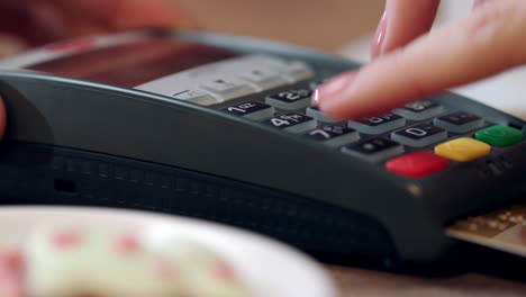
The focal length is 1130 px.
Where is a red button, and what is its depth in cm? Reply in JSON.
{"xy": [417, 164], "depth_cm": 27.3}
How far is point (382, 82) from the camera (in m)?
0.273
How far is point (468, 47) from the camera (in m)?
0.266
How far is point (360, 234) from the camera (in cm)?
27.1
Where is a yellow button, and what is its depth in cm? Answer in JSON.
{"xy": [462, 149], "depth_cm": 28.8}
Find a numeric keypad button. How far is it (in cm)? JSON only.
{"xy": [374, 149], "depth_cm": 28.0}
